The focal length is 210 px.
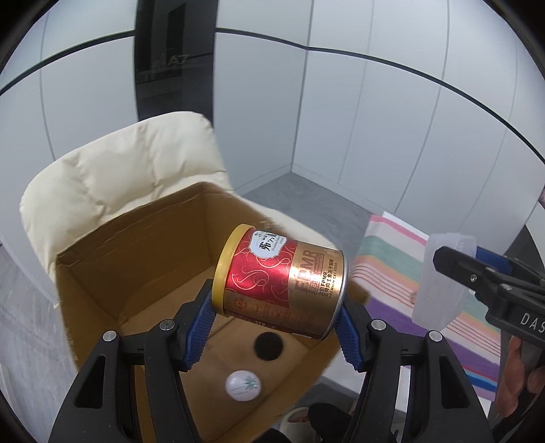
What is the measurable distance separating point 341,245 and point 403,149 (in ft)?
2.365

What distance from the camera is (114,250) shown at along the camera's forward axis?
255mm

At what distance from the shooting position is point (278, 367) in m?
0.313

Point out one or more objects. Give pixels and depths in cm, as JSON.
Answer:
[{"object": "white ball", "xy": [242, 385], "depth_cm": 26.6}, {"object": "cardboard box", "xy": [136, 273], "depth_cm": 31.1}, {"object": "tin", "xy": [280, 285], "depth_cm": 9.3}]

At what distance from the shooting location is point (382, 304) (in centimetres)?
37.3

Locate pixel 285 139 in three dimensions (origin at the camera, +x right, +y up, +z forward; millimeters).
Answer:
(110, 666, 1438)

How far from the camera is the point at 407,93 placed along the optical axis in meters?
0.810

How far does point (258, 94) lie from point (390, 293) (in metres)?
1.145

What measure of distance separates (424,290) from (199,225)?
14.04 inches

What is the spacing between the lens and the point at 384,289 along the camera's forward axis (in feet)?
1.318

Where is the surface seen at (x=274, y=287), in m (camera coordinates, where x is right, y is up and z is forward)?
(0.002, -0.026, 0.093)

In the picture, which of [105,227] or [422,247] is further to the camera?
[422,247]

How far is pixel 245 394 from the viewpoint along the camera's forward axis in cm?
25.7

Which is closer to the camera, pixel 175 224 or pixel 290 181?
pixel 175 224

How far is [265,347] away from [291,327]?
0.292 meters

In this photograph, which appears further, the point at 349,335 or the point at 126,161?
the point at 126,161

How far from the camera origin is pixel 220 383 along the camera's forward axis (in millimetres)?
277

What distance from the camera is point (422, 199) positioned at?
42.31 inches
